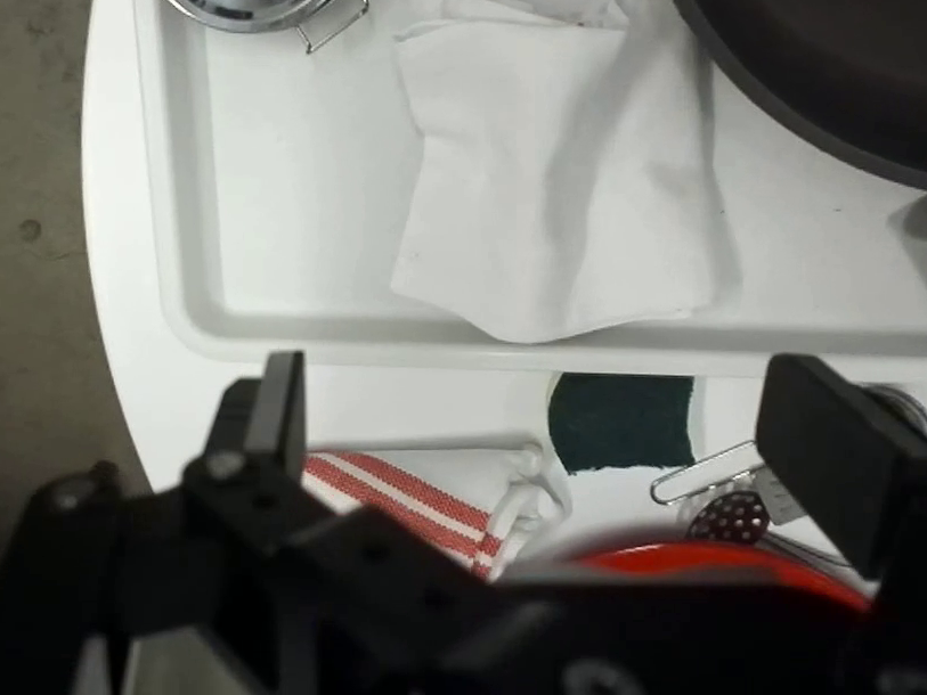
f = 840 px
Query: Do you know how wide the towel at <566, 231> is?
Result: Just about 12.6 cm.
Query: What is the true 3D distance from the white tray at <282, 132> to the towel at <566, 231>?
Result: Best guess: 14.6 cm.
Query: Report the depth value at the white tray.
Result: Close to 41.3 cm.
